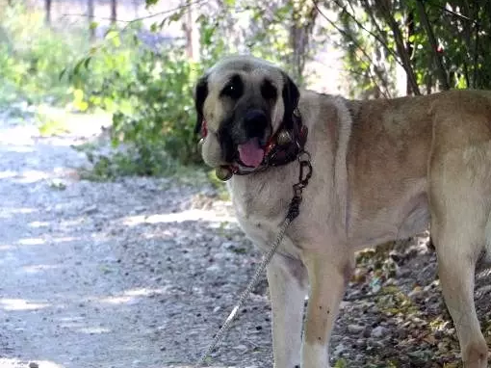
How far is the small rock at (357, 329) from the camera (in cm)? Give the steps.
Endpoints: (346, 328), (365, 328)
Actual size ~ 11.3 cm
Size in pixels = 365 - 346 = 19 px
Focal length ~ 1590 px
Distance = focal length * actual size / size in pixels = 1590 * 11.3 / 19 = 945.6 cm
